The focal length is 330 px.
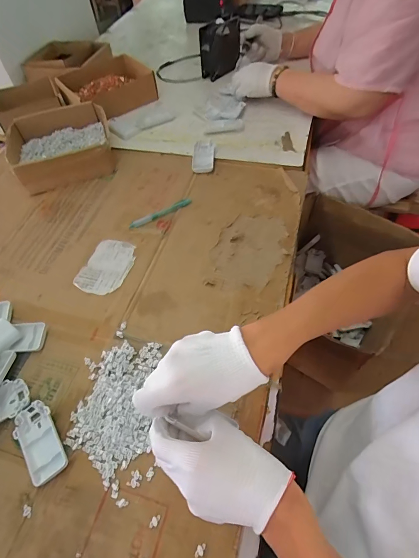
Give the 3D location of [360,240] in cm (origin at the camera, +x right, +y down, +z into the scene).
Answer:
(38.6, -9.6, 86.5)

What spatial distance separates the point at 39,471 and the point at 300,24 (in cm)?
134.0

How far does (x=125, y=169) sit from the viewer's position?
720 millimetres

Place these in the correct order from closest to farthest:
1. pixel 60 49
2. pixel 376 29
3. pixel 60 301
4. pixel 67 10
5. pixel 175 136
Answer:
pixel 60 301
pixel 376 29
pixel 175 136
pixel 60 49
pixel 67 10

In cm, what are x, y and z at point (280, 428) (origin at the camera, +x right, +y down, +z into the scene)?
(9.9, 20.8, 45.5)

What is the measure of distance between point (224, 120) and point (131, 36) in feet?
2.90

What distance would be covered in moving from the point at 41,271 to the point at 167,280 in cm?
22.7

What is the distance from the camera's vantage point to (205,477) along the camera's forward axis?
28.0 centimetres

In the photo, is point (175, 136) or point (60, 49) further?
point (60, 49)

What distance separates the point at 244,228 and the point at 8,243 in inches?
17.79

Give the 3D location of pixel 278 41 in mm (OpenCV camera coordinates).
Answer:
(178, -611, 888)

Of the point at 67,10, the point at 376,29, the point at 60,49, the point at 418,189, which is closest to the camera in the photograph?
the point at 376,29

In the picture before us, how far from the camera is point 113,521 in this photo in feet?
1.17

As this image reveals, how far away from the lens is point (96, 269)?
567mm

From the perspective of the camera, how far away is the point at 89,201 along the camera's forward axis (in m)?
0.67

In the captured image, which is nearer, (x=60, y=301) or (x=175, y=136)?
(x=60, y=301)

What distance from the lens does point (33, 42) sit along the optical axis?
4.322ft

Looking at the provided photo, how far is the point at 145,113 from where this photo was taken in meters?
0.84

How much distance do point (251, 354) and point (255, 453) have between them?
0.309ft

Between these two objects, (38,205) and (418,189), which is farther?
(418,189)

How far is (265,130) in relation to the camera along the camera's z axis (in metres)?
0.75

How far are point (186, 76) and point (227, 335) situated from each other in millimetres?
881

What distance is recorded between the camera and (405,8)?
0.58m
